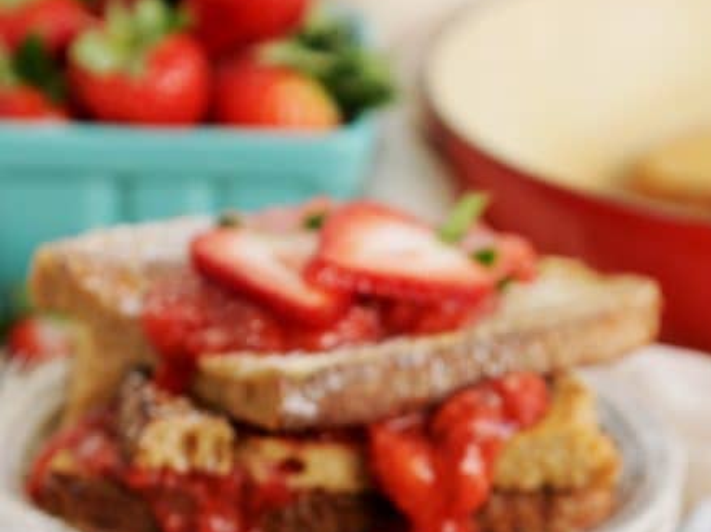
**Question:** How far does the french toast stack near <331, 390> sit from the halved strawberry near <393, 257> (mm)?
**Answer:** 35 mm

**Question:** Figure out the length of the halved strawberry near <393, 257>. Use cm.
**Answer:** Probably 3.7 cm.

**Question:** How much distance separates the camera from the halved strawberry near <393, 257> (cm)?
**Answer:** The camera is 59.5 cm from the halved strawberry near <393, 257>.

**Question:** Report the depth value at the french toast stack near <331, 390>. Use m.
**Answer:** Roughly 0.579 m.

